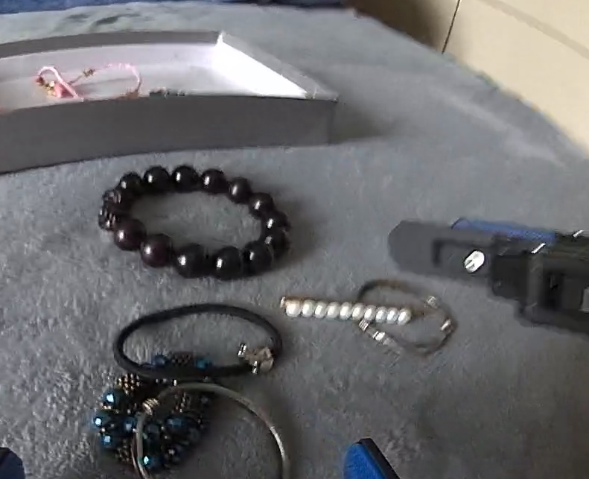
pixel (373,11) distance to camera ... 1680 millimeters
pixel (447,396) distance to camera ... 169 millimeters
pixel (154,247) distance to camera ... 179 millimeters
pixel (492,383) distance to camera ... 182 millimeters
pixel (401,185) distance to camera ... 307 millimeters
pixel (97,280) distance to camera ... 168 millimeters
